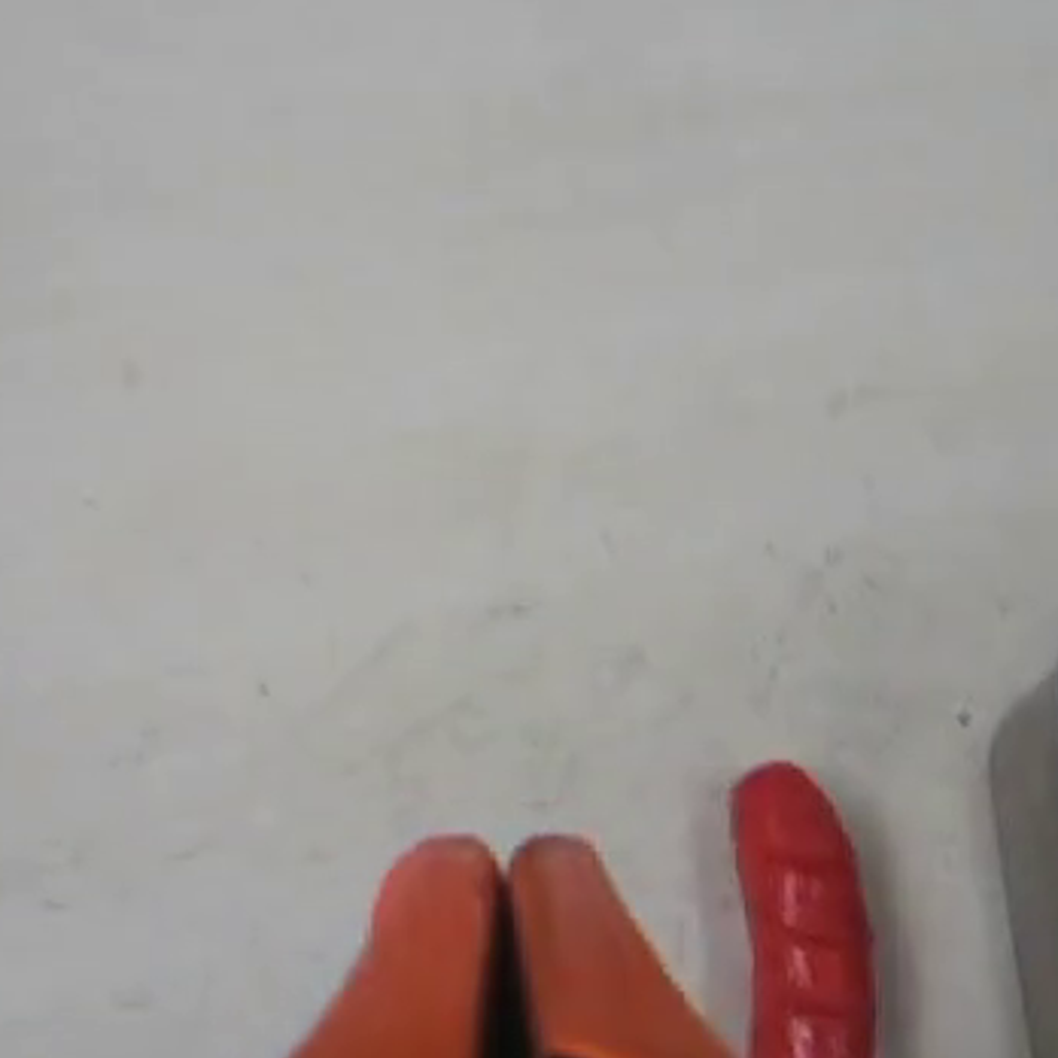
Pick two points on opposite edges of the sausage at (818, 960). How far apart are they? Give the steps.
True size ≈ 2.5 cm
Edges: (755, 965), (870, 957)
Apparent size = √((870 − 755)² + (965 − 957)²) = 115 px
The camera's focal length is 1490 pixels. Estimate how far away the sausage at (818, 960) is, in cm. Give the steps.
Distance from the camera = focal length × true size / apparent size = 1490 × 2.5 / 115 = 32.4 cm
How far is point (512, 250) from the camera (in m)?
0.431
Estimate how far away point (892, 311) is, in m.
0.445
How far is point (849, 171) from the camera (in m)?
0.465
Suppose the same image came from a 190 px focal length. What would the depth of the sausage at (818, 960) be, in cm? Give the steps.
Distance from the camera = focal length × true size / apparent size = 190 × 2.5 / 115 = 4.1 cm
